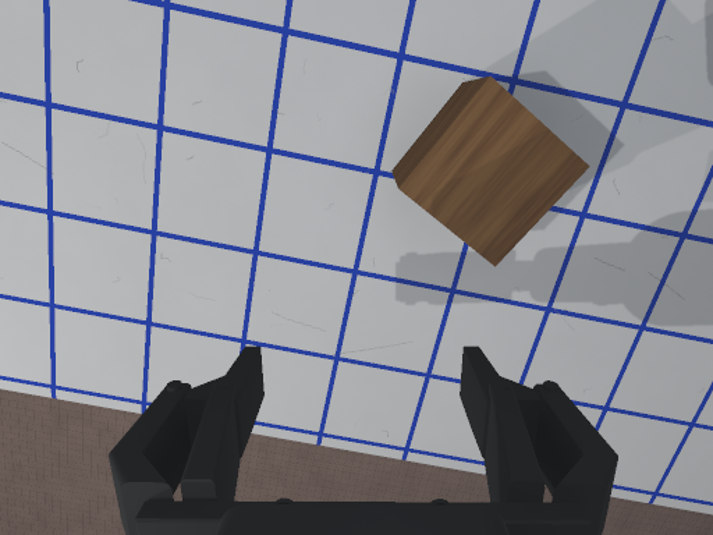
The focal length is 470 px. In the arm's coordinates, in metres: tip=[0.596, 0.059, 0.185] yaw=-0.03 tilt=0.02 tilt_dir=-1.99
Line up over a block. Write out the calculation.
Block: pixel (488, 169)
Spot straight below the gripper: (363, 285)
Error right in the picture ≈ 0.050 m
Error up in the picture ≈ 0.072 m
Picture right, in the arm's axes = (cos(yaw), sin(yaw)) = (cos(-0.03), sin(-0.03)) = (1.000, -0.030)
Picture up, in the arm's axes = (-sin(yaw), cos(yaw)) = (0.030, 1.000)
Move = error right · picture right + error up · picture up = 0.050 · (1.000, -0.030) + 0.072 · (0.030, 1.000) = (0.052, 0.070) m
Goal = tip + move = (0.596, 0.059) + (0.052, 0.070) = (0.648, 0.129) m
Length of the move = √(0.052² + 0.070²) = 0.087 m
Already lined up (within 0.02 m)? 0.087 ≥ 0.02, so no
